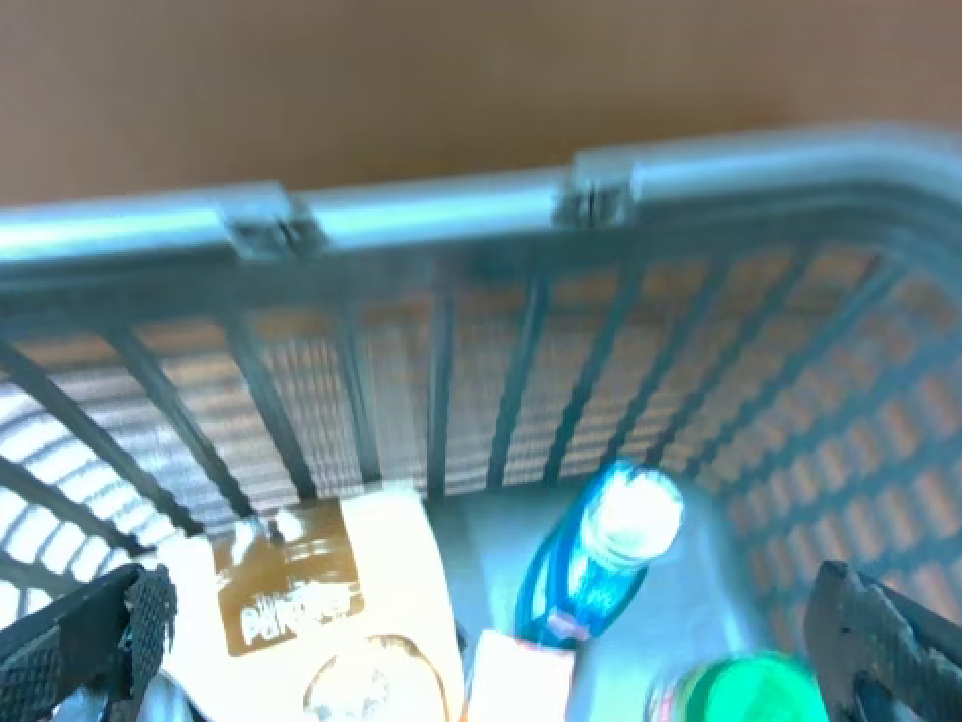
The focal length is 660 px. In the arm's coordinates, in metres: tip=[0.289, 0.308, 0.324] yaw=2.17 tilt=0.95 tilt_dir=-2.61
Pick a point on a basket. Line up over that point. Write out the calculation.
Basket: at (806, 316)
Spot straight below the gripper: (432, 684)
Error right in the image: about 0.153 m
Error up in the image: about 0.139 m
Image right, in the arm's axes = (cos(yaw), sin(yaw)) = (cos(2.17), sin(2.17)) = (-0.564, 0.826)
Image up, in the arm's axes = (-sin(yaw), cos(yaw)) = (-0.826, -0.564)
Move = error right * image right + error up * image up = 0.153 * (-0.564, 0.826) + 0.139 * (-0.826, -0.564) = (-0.201, 0.048) m
New position = tip + move = (0.289, 0.308) + (-0.201, 0.048) = (0.088, 0.356) m
Length of the move = sqrt((-0.201)^2 + 0.048^2) = 0.207 m
Lined up before the move (within 0.02 m)? 0.207 >= 0.02, so no
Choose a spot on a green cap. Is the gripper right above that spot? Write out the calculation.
Green cap: at (753, 694)
Spot straight below the gripper: (432, 684)
Error right in the image: about 0.146 m
Error up in the image: about -0.006 m
Image right, in the arm's axes = (cos(yaw), sin(yaw)) = (cos(2.17), sin(2.17)) = (-0.564, 0.826)
Image up, in the arm's axes = (-sin(yaw), cos(yaw)) = (-0.826, -0.564)
Move = error right * image right + error up * image up = 0.146 * (-0.564, 0.826) + (-0.006) * (-0.826, -0.564) = (-0.077, 0.124) m
New position = tip + move = (0.289, 0.308) + (-0.077, 0.124) = (0.212, 0.432) m
Length of the move = sqrt((-0.077)^2 + 0.124^2) = 0.146 m
Lined up (within 0.02 m)? 0.146 >= 0.02, so no
